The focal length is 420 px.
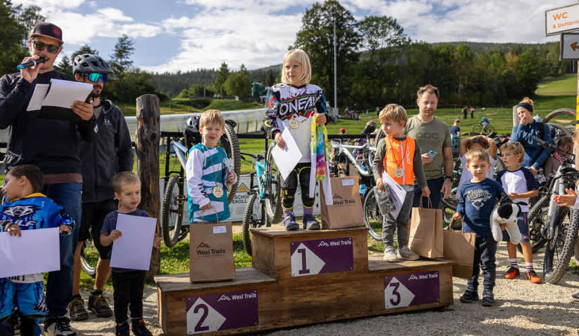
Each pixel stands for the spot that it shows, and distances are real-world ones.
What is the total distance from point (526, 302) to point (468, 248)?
756 millimetres

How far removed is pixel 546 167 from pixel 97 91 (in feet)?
20.6

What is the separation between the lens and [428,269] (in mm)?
3754

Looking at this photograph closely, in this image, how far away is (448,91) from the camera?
7741 cm

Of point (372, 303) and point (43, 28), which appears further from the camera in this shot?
point (372, 303)

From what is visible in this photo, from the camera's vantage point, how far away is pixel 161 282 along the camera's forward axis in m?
3.27

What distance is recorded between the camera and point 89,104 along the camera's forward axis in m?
3.08

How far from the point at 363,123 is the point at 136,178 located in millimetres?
35026

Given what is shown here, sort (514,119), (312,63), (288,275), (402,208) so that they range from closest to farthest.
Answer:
(288,275) → (402,208) → (514,119) → (312,63)

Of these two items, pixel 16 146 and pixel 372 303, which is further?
pixel 372 303

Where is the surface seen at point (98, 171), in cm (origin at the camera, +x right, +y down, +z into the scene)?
(-164, 3, 361)

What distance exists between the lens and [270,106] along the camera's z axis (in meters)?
3.73

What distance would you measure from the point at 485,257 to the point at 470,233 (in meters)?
0.36

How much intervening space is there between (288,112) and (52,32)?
190 cm

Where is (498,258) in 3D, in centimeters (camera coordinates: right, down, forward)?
(275, 118, 555)

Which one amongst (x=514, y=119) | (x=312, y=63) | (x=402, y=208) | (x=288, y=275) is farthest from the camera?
(x=312, y=63)

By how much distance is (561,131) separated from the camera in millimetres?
7688

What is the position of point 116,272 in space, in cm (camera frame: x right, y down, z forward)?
(-125, 75, 306)

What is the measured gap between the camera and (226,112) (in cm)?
3162

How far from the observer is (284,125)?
12.1 feet

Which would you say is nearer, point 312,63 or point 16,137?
point 16,137

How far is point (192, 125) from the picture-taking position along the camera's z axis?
5523 mm

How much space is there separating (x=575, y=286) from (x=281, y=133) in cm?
345
